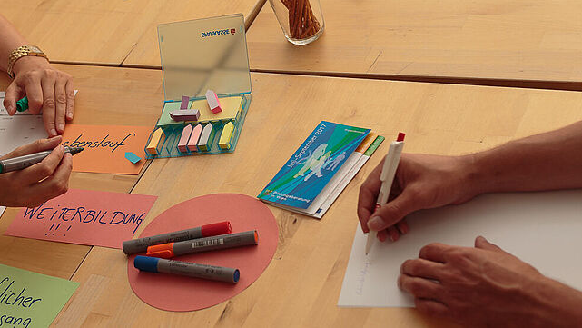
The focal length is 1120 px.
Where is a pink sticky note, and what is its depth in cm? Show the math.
Position in the image: (83, 218)
Endpoints: (4, 231), (152, 206)
Apparent size = √((152 - 4)² + (231 - 206)²) = 150 px
Actual size ≈ 17.6 cm
Depth = focal length · actual size / apparent size = 1120 · 17.6 / 150 = 131.4 cm
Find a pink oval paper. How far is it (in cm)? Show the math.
Position in the image: (229, 257)
Endpoints: (140, 299), (270, 209)
Apparent size = √((270 - 140)² + (299 - 209)²) = 158 px
Actual size ≈ 17.1 cm
Depth = focal length · actual size / apparent size = 1120 · 17.1 / 158 = 121.2 cm
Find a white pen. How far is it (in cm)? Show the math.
Position in the image: (386, 182)
Endpoints: (365, 253), (400, 132)
Apparent size = √((400 - 365)² + (253 - 132)²) = 126 px
Actual size ≈ 12.9 cm
Depth = focal length · actual size / apparent size = 1120 · 12.9 / 126 = 114.7 cm
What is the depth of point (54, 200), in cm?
137.6
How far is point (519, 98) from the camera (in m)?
1.26
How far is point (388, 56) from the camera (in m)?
1.39
